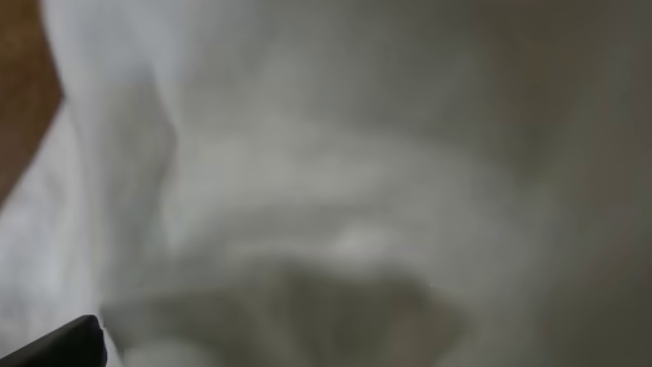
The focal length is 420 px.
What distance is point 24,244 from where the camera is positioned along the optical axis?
135 mm

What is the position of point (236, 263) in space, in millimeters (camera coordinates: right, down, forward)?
(-31, 27, 141)

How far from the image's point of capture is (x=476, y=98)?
6.16 inches

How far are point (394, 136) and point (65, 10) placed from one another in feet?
0.422

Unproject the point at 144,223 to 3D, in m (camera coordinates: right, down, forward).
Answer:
(-0.063, 0.014, 0.140)

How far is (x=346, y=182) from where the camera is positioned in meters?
0.148

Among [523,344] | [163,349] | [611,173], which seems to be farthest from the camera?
[611,173]

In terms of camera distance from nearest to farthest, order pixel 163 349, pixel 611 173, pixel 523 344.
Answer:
pixel 523 344 → pixel 163 349 → pixel 611 173

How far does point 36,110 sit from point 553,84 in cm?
18.9

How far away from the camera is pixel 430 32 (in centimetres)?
15.8

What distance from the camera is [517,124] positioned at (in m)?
0.157

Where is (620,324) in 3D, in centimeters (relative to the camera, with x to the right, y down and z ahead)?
(10.5, 5.0, 15.0)

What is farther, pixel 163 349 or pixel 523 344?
pixel 163 349

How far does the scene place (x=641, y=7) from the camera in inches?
6.61

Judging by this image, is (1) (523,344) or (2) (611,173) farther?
(2) (611,173)

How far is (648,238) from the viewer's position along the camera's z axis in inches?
6.10

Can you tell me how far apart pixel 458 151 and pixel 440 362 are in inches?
2.94

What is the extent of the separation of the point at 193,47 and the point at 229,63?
14mm

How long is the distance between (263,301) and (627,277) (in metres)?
0.131

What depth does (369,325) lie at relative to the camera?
142mm

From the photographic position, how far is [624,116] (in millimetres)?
161

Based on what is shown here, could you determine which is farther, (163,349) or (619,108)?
(619,108)

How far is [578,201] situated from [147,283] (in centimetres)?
15.7
